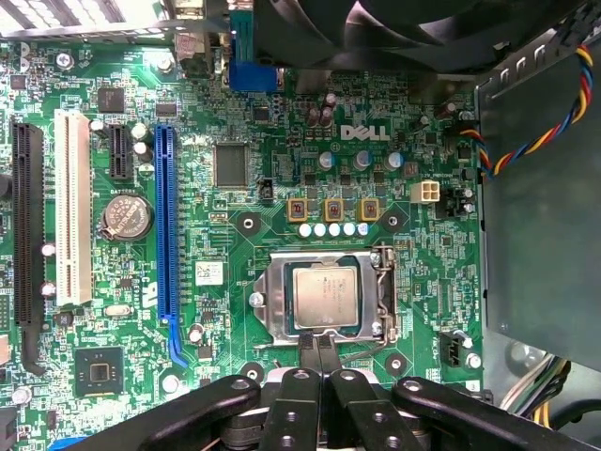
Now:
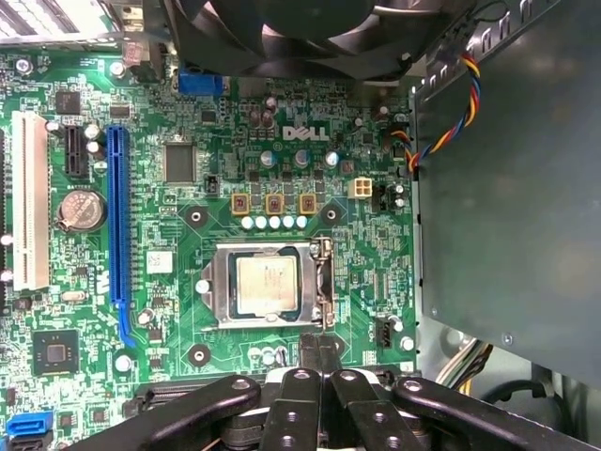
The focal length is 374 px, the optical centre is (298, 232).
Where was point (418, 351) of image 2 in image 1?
[483, 369]
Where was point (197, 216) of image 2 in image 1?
[250, 223]
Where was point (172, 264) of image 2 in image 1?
[222, 275]
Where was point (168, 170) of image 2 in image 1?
[218, 173]
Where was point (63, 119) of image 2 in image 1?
[106, 118]
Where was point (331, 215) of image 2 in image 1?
[393, 222]
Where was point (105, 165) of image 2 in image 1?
[151, 168]
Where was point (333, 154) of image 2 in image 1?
[397, 155]
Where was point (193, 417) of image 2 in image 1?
on the gripper
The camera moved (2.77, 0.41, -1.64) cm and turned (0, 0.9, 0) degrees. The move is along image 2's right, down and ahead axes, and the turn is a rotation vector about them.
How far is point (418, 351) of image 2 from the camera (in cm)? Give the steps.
In image 1: (483, 369)
Lens distortion: small
Corrected for the turn = (483, 369) rotated by (0, -0.9, 0) degrees = (476, 368)
Disparity in x = 476 − 418 = 58 px
Pixels from centre = 476 − 298 = 178 px
Depth = (focal length × move right − pixels from centre × move ahead) ÷ disparity = (374 × 2.77 − 178 × (-1.64)) ÷ 58 = (1035.98 − (-291.92)) ÷ 58 = 1327.9 ÷ 58 = 22.9 cm
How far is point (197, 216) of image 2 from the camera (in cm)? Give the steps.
In image 1: (250, 223)
Lens distortion: small
Corrected for the turn = (250, 223) rotated by (0, -0.9, 0) degrees = (244, 223)
Disparity in x = 244 − 197 = 47 px
Pixels from centre = 244 − 298 = -54 px
Depth = (focal length × move right − pixels from centre × move ahead) ÷ disparity = (374 × 2.77 − (-54) × (-1.64)) ÷ 47 = (1035.98 − 88.56) ÷ 47 = 947.42 ÷ 47 = 20.2 cm
